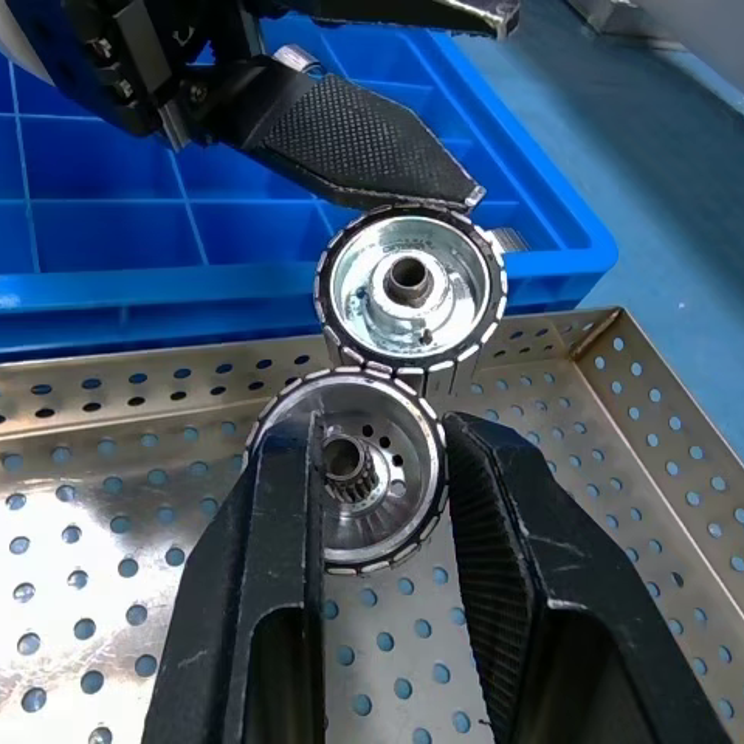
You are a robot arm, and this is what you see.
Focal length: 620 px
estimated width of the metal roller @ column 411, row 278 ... 0.03 m
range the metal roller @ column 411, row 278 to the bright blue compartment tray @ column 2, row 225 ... 0.17 m
